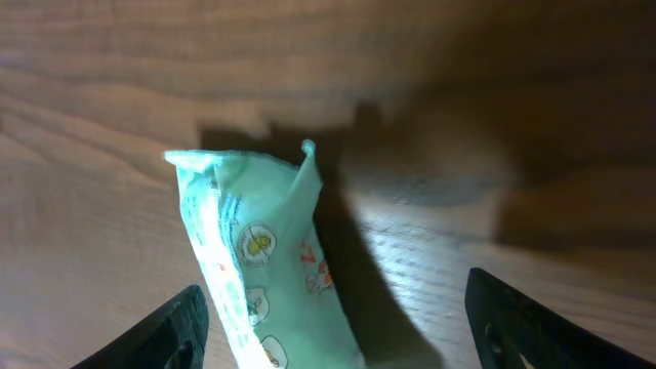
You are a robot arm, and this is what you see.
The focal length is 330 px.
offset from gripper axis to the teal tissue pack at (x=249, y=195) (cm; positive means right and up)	(-2.3, 2.6)
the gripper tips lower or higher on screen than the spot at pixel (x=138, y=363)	higher
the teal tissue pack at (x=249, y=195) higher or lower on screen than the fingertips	higher
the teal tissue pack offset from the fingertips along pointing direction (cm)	1.8
